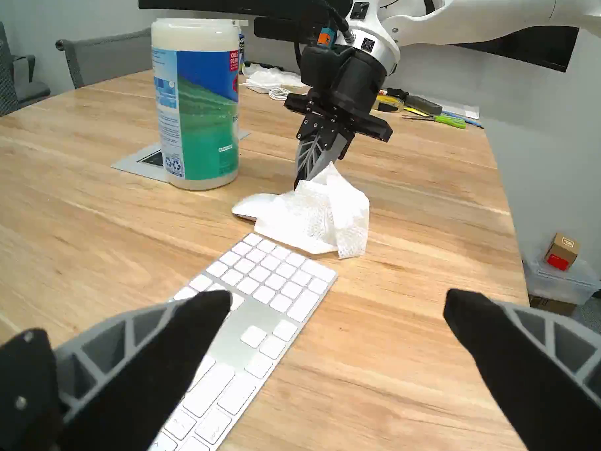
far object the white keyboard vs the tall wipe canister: The tall wipe canister
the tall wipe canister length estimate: 22 centimetres
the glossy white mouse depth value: 40 centimetres
